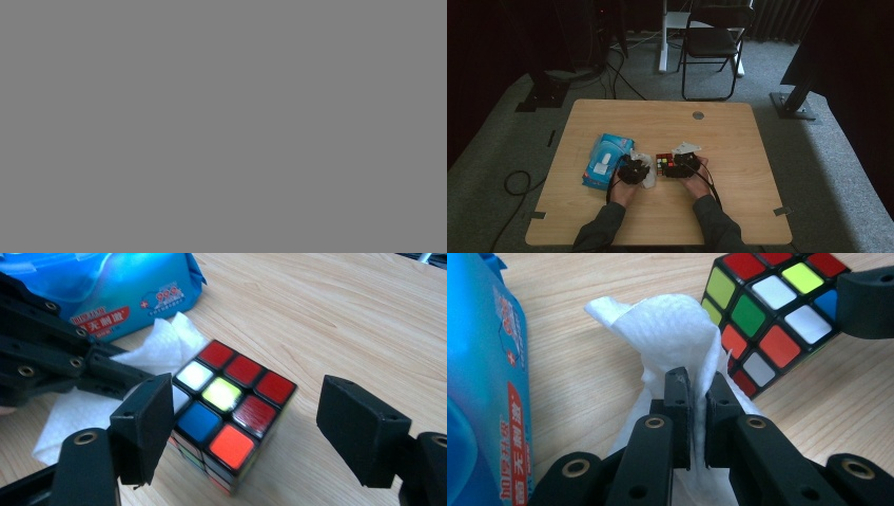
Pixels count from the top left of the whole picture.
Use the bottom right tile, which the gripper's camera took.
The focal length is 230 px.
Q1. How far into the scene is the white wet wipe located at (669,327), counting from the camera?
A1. Approximately 3.2in.

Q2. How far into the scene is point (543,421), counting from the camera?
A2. Approximately 4.6in.

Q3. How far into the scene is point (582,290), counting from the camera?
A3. Approximately 6.1in.

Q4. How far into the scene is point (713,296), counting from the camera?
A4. Approximately 4.3in.

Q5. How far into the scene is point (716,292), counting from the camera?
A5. Approximately 4.2in.

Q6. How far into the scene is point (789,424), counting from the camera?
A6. Approximately 5.1in.

